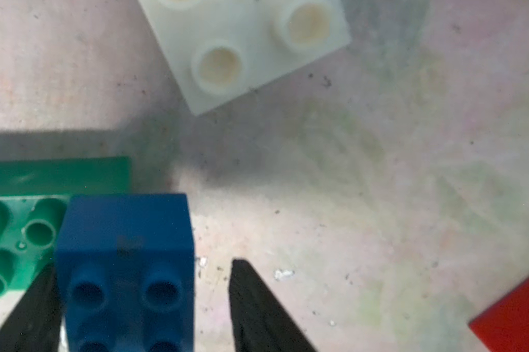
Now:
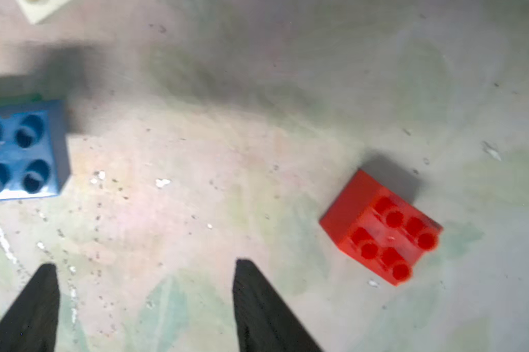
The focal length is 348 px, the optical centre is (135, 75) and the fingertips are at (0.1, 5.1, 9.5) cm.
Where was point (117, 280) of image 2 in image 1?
out of view
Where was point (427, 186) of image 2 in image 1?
out of view
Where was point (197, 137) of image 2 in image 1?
[341, 225]
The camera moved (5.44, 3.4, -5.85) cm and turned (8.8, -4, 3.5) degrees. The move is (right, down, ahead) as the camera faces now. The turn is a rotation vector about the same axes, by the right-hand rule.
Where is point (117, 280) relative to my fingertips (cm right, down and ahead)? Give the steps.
Match in image 1: out of view, so can't triangulate
Depth ~ 18.0 cm
Right of the camera ~ -1.0 cm
Down from the camera ~ 9.9 cm
From the fingertips = (right, down, depth) - fingertips = (-1.0, 9.9, 18.0) - (0.1, 5.1, 9.5) = (-1.1, 4.8, 8.5) cm
Would closing now pinch that exact spot? no
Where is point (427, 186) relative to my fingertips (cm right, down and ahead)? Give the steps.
Match in image 1: out of view, so can't triangulate
Depth ~ 16.3 cm
Right of the camera ~ 13.7 cm
Down from the camera ~ 4.9 cm
From the fingertips = (right, down, depth) - fingertips = (13.7, 4.9, 16.3) - (0.1, 5.1, 9.5) = (13.6, -0.2, 6.8) cm
Would closing now pinch that exact spot? no
